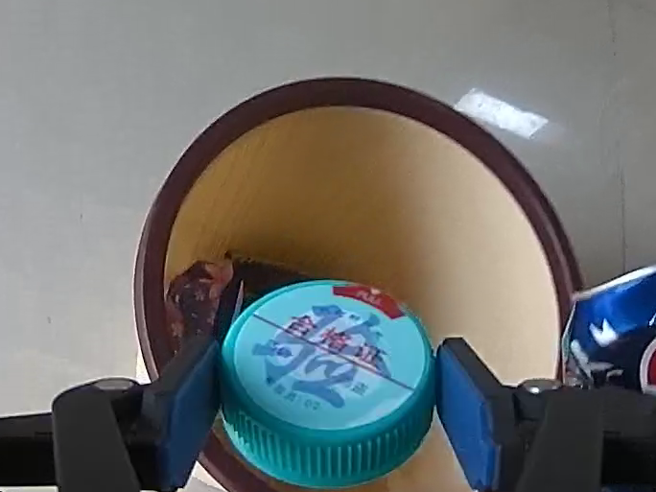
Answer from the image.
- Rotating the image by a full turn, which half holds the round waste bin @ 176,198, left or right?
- Left.
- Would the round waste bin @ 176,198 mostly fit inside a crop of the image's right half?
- No.
